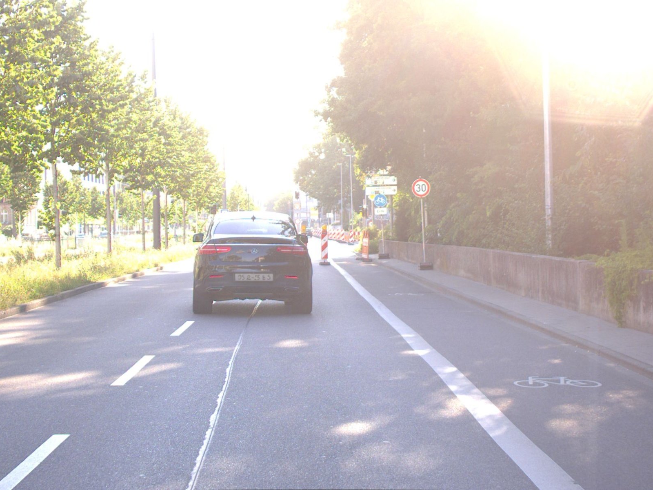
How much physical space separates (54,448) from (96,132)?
27102 mm

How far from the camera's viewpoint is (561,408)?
1151 centimetres

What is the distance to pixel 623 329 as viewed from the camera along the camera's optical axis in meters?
18.5

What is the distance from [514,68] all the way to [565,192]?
9605mm

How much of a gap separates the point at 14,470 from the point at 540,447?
351cm

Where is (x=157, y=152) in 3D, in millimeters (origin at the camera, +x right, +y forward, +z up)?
(-5600, 46237, 3021)

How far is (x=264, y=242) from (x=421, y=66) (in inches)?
844

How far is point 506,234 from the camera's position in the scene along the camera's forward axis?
32.0 meters

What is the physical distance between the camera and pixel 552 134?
32.1 meters

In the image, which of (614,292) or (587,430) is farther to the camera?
(614,292)

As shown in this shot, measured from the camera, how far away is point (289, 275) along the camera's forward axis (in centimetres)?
2227

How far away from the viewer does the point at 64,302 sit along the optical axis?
26497 millimetres

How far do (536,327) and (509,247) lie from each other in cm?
1198

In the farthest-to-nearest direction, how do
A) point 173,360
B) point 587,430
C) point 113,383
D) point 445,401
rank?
point 173,360, point 113,383, point 445,401, point 587,430

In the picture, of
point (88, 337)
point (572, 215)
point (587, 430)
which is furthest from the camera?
point (572, 215)

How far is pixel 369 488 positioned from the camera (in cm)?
810

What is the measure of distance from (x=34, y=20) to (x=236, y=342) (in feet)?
35.5

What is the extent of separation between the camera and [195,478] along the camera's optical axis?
8.37 meters

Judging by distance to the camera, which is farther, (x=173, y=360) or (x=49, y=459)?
(x=173, y=360)

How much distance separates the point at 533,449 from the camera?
30.8 feet

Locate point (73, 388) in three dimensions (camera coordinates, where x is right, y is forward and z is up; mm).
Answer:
(-2342, 12921, -1321)

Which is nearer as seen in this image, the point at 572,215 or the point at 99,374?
the point at 99,374

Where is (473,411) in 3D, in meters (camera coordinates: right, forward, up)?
(1.18, 11.25, -1.33)
